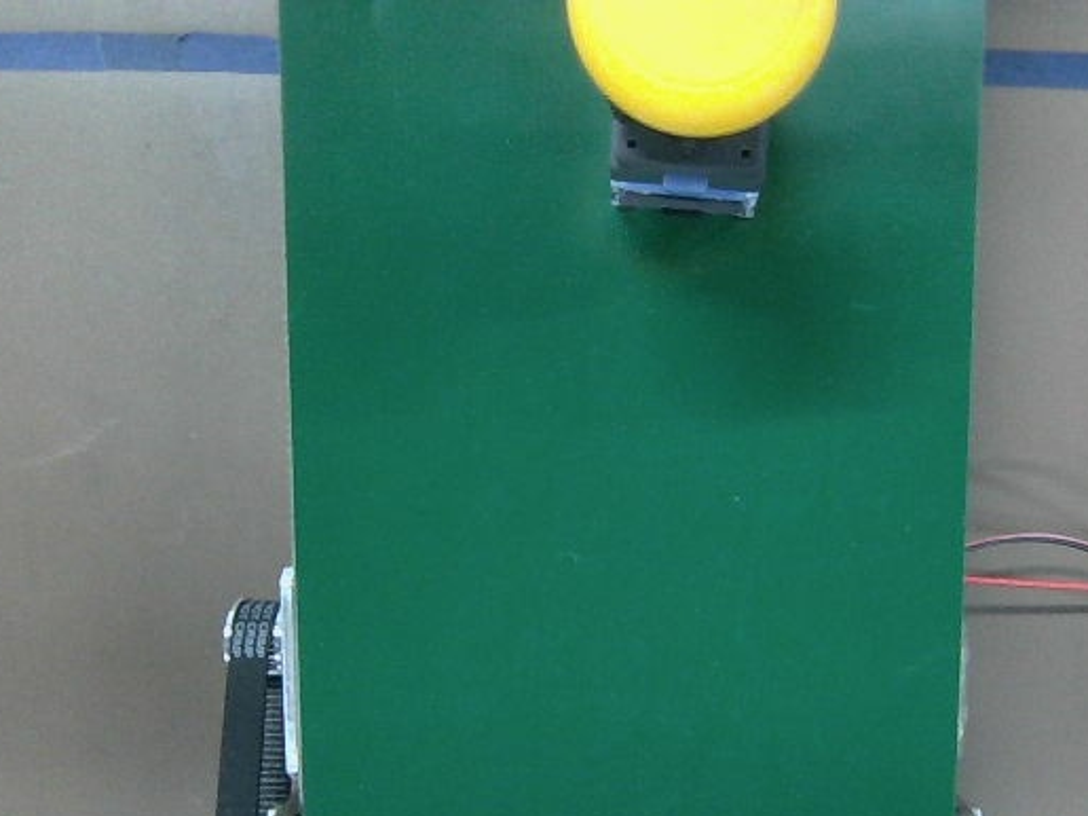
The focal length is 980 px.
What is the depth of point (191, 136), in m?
0.274
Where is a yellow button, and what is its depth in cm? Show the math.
Location: (698, 68)
Endpoints: (588, 68), (816, 68)
Span in the image = 816 - 588 = 228 px
Real span ≈ 3.5 cm
Depth = focal length * real span / span in the image = 980 * 3.5 / 228 = 15.0 cm
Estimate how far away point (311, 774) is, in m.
0.220
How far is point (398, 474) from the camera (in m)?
0.213
